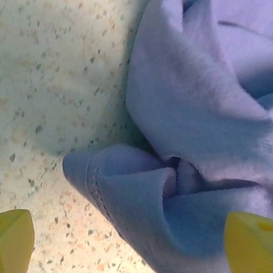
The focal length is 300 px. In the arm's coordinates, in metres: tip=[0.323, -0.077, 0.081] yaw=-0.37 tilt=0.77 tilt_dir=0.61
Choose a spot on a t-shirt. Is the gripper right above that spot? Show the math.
T-shirt: at (223, 88)
Spot straight below the gripper: (66, 200)
Offset right in the picture ~ 0.057 m
Offset up in the picture ~ 0.054 m
Picture right, in the arm's axes = (cos(yaw), sin(yaw)) = (cos(-0.37), sin(-0.37)) = (0.932, -0.362)
Picture up, in the arm's axes = (-sin(yaw), cos(yaw)) = (0.362, 0.932)
Move = offset right * picture right + offset up * picture up = 0.057 * (0.932, -0.362) + 0.054 * (0.362, 0.932) = (0.073, 0.030) m
Target = tip + move = (0.323, -0.077) + (0.073, 0.030) = (0.396, -0.047) m
Length of the move = sqrt(0.073**2 + 0.030**2) = 0.079 m
Lined up (within 0.02 m)? 0.079 >= 0.02, so no
